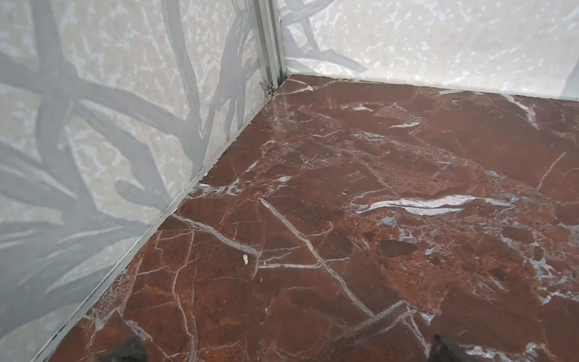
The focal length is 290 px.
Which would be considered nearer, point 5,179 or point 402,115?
point 5,179

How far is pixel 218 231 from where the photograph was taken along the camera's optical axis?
26.1cm

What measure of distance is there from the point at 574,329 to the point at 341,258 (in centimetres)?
14.3

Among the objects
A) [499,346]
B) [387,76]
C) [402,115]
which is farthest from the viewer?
[387,76]

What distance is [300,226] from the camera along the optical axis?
0.252 metres

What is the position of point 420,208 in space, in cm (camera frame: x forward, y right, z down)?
(24.7, 11.2, 2.3)

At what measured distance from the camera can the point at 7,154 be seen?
21.7cm

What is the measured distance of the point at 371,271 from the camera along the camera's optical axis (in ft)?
0.706

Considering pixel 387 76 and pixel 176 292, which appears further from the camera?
pixel 387 76

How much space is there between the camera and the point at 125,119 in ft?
0.963

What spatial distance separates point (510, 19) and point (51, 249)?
516mm

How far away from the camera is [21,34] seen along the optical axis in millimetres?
211

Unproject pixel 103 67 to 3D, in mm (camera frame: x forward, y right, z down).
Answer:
(266, -171, -97)

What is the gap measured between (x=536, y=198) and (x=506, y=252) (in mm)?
64

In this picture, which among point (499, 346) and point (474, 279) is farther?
point (474, 279)

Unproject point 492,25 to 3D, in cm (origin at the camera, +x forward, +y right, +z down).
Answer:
(33.7, 23.3, -16.7)

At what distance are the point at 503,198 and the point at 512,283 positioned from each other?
75 millimetres

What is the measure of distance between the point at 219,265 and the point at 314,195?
10.4 centimetres

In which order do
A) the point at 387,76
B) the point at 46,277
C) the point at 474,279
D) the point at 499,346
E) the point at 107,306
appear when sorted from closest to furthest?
1. the point at 499,346
2. the point at 474,279
3. the point at 107,306
4. the point at 46,277
5. the point at 387,76

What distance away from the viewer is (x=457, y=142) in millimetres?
295

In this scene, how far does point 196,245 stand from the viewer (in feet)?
0.834

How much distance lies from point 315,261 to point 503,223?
0.491 feet

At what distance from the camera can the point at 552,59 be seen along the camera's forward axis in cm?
33.3
